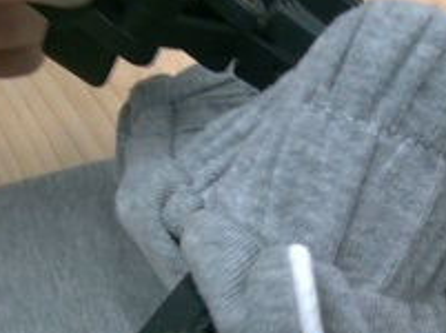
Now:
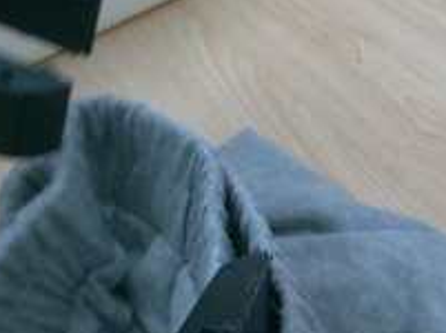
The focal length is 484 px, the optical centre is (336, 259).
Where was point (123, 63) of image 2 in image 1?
hidden
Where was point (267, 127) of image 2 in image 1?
hidden
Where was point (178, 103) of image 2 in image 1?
hidden
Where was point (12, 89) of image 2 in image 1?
moved
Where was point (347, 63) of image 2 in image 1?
hidden
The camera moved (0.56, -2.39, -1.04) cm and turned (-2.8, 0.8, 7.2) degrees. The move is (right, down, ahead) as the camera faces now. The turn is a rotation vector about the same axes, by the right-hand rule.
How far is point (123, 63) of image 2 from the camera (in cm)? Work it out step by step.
Match in image 1: hidden, so can't triangulate
Depth by eye ≈ 27.6 cm
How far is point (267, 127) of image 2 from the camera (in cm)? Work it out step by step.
Match in image 1: hidden, so can't triangulate
Depth by eye ≈ 25.5 cm
